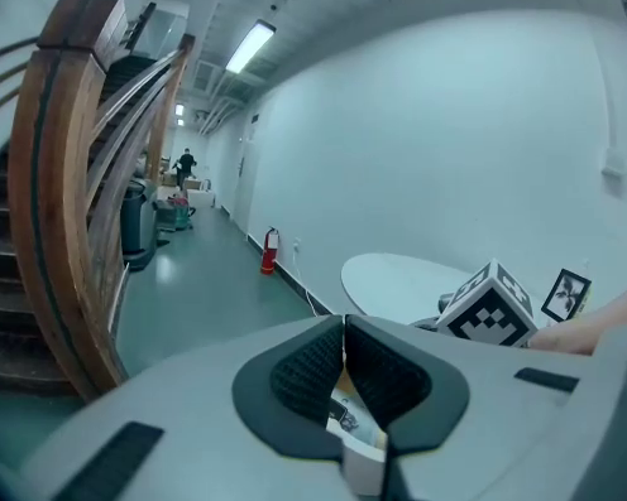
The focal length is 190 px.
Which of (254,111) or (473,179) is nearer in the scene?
(473,179)

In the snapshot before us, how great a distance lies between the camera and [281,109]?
1.986m

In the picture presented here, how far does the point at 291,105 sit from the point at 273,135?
0.455m

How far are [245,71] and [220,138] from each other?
253.5 centimetres

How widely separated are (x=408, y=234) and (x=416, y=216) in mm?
100

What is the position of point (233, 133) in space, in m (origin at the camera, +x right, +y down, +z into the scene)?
(-1.935, -2.625, 3.817)

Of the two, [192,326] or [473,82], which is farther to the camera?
[192,326]

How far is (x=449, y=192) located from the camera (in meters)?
0.717

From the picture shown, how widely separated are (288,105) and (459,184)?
206.2 centimetres

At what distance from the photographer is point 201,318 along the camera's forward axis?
1.267m

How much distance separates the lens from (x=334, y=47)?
1.218 meters

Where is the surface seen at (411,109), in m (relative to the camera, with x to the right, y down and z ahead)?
(0.528, -0.779, 0.793)

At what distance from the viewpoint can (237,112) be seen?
3756 millimetres

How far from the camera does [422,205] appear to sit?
2.719ft

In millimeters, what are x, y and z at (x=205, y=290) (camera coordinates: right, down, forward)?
(-915, 357, 1563)

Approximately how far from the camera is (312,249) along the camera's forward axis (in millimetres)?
1565

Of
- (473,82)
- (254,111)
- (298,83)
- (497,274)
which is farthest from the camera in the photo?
(254,111)

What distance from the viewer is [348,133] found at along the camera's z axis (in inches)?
46.42

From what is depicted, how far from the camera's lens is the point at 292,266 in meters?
1.836

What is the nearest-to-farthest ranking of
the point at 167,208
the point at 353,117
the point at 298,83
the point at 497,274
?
the point at 497,274 < the point at 353,117 < the point at 298,83 < the point at 167,208

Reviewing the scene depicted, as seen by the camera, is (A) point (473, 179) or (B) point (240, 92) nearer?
(A) point (473, 179)

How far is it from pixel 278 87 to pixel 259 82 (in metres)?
0.638

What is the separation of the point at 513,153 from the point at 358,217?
89.9 centimetres
